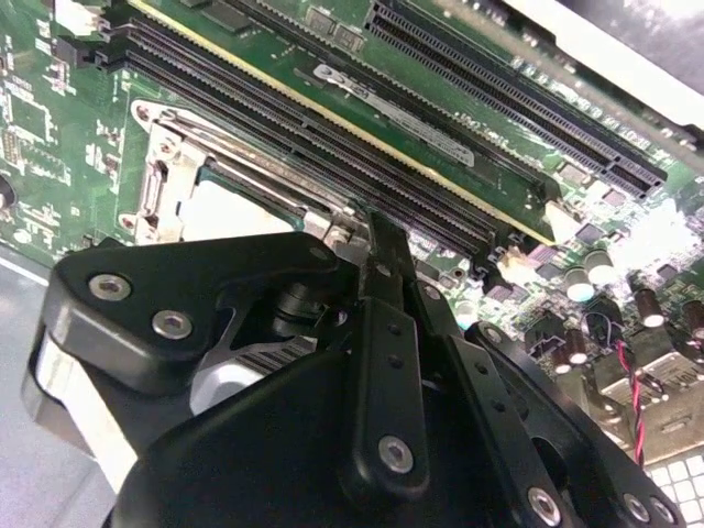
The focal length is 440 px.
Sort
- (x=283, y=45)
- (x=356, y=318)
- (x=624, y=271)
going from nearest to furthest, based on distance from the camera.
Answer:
(x=356, y=318) → (x=283, y=45) → (x=624, y=271)

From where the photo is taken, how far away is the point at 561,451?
0.09m

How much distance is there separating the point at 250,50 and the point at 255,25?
1.7cm

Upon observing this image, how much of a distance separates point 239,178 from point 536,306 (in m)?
0.12

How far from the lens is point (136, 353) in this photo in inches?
2.55

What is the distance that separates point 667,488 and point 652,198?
96 mm

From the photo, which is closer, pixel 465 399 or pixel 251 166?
pixel 465 399

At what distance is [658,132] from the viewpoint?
0.386 feet

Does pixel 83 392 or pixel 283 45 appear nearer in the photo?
pixel 83 392

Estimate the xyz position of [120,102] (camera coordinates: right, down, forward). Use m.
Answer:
(-0.082, -0.057, 0.154)

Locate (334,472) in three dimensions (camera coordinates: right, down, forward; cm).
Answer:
(-0.2, 3.1, 6.3)

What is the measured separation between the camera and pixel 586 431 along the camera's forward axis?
92mm

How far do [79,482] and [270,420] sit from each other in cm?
16.4

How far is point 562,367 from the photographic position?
0.540ft

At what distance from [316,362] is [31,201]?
7.41 inches

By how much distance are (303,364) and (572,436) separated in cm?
6.0

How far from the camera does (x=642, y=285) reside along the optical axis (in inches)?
5.84

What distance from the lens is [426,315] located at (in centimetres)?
11.2

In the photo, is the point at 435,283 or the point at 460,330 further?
the point at 435,283

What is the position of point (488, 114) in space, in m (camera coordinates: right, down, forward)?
(0.040, -0.042, 0.125)

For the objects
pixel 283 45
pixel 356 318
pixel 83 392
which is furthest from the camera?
pixel 283 45

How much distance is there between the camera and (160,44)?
0.13 meters

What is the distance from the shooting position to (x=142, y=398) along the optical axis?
68 mm
